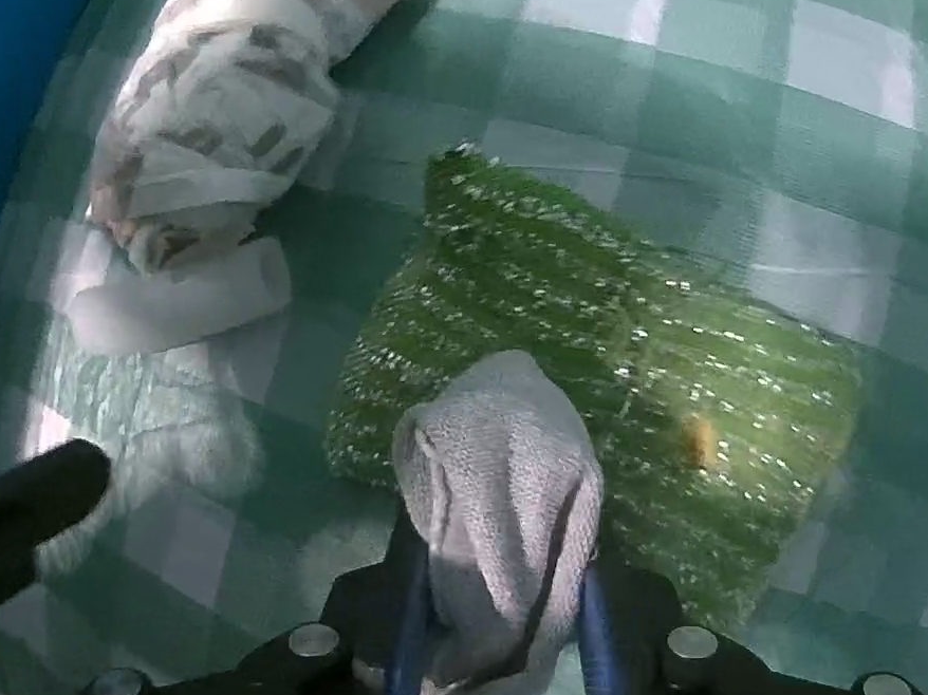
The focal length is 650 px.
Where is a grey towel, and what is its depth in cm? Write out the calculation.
Pixel: (497, 470)
Opposite edges: (430, 556), (597, 530)
Size in the image = sqrt((597 - 430)^2 + (556 - 530)^2) = 169 px
Real size ≈ 2.7 cm
Distance from the camera = focal length * real size / size in the image = 650 * 2.7 / 169 = 10.4 cm
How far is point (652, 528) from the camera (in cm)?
12.9
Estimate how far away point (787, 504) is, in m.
0.126
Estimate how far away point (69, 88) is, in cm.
18.2
